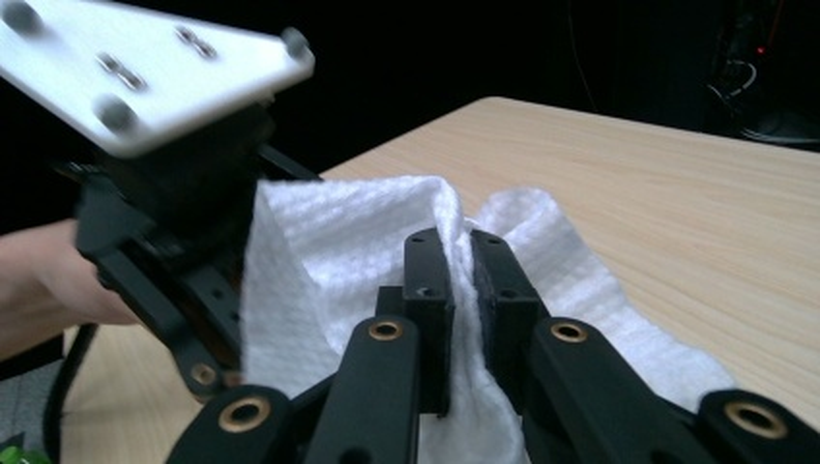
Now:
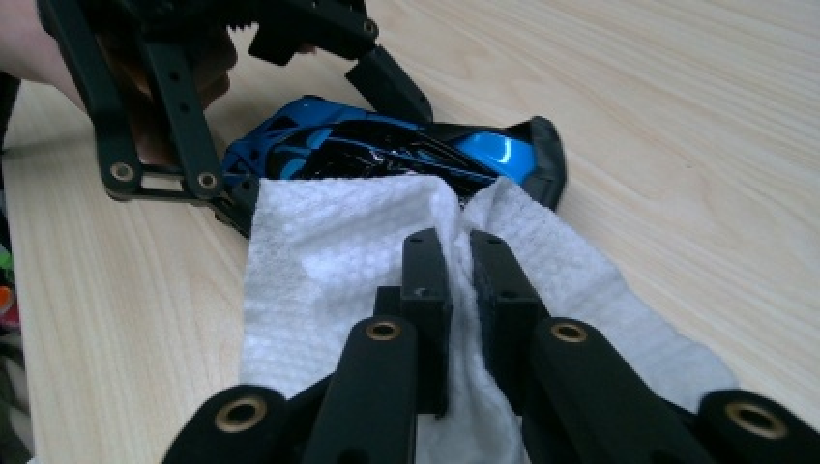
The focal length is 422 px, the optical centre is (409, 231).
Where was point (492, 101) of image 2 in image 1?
hidden
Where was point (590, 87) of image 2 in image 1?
hidden
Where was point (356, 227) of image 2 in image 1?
moved
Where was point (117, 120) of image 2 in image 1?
moved
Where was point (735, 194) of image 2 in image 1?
out of view
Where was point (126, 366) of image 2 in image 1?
out of view
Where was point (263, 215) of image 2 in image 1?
moved
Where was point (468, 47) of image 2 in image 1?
hidden
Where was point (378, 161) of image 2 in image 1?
out of view
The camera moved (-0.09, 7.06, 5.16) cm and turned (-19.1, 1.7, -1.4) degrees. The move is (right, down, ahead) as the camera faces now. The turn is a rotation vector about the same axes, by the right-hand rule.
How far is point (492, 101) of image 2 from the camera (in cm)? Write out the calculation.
Match in image 1: hidden, so can't triangulate
Estimated depth ≈ 21.1 cm
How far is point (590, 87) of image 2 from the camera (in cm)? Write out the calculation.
Match in image 1: hidden, so can't triangulate
Estimated depth ≈ 20.6 cm
